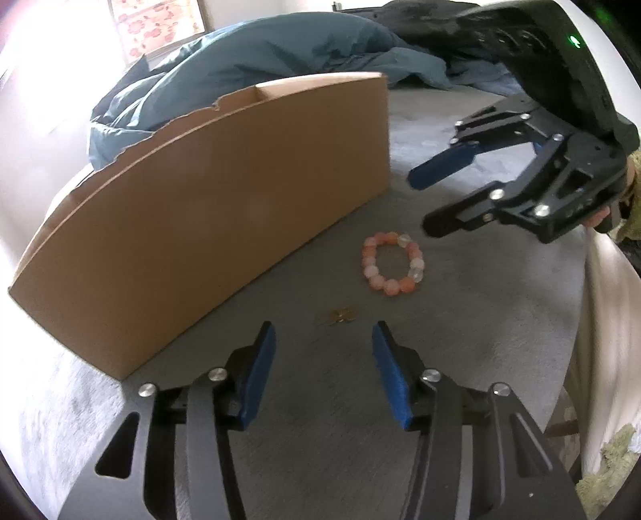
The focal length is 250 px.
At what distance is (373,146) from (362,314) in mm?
132

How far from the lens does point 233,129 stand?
102 mm

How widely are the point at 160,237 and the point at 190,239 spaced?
0.018 m

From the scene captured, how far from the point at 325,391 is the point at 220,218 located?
109 mm

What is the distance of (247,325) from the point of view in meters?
0.150

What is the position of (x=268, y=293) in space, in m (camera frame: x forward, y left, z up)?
(0.164, 0.036, -0.016)

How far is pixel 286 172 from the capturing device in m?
0.140

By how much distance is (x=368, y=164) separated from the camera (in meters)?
0.188

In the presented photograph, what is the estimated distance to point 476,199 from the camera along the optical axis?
0.356ft

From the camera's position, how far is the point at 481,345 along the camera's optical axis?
11.4cm

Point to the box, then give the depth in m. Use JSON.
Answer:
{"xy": [208, 208], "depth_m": 0.119}

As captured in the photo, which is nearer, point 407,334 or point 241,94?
point 407,334

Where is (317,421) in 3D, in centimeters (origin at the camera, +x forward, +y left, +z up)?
(10.6, 0.2, -7.5)

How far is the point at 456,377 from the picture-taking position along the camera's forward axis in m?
0.106

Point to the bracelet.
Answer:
(393, 264)

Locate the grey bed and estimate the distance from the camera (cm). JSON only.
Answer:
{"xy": [501, 320], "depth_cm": 11.9}

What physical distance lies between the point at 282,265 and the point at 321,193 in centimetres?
5.9

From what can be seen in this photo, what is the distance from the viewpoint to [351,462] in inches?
3.52

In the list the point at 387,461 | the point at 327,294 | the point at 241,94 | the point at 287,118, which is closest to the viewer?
the point at 387,461

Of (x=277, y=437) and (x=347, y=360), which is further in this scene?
(x=347, y=360)
